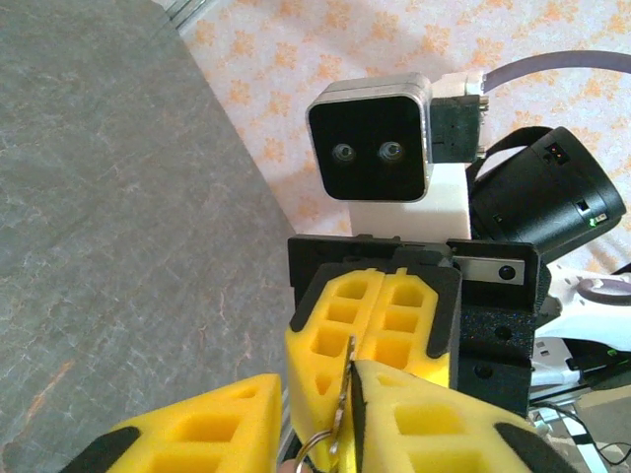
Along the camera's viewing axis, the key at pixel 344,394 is 9.8 centimeters out.
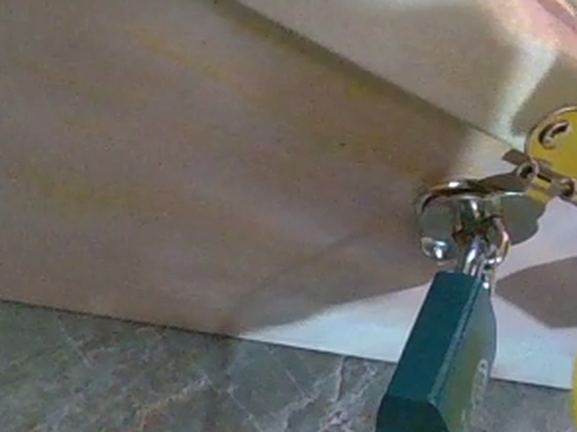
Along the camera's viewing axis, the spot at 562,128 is 10.6 centimeters out.
